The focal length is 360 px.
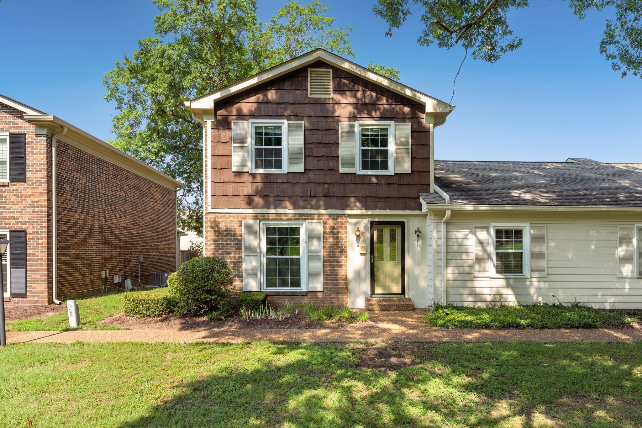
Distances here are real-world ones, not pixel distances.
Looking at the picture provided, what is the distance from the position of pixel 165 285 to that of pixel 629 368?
1530cm

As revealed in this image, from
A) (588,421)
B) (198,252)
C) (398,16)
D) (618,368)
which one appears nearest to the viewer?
(588,421)

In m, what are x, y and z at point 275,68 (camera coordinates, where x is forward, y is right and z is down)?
(9.75, -1.22, -3.89)

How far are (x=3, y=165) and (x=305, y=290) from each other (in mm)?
9018

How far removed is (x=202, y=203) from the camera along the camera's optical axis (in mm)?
24734

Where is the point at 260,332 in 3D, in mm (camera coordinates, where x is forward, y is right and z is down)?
(7391, -1219, 2406)

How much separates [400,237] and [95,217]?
10133 millimetres

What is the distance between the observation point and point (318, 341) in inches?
263

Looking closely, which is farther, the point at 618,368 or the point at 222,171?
the point at 222,171

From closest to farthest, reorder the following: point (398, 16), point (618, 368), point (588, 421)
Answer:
point (588, 421) < point (618, 368) < point (398, 16)

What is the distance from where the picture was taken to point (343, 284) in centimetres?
970

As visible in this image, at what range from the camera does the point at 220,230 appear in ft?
31.6

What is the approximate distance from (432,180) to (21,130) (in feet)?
37.2

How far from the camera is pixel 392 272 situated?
997 centimetres

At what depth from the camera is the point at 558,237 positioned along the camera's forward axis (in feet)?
31.4

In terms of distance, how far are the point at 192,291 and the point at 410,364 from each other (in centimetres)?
523

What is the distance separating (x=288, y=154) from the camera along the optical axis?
9.78 metres

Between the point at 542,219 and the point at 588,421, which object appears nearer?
the point at 588,421

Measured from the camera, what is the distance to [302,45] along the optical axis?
22.8 metres

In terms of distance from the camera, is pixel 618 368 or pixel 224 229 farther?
pixel 224 229

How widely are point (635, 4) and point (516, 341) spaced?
27.1 ft

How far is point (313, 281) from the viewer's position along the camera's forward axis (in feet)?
31.7

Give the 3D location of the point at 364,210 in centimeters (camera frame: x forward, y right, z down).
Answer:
(980, 118, -10)
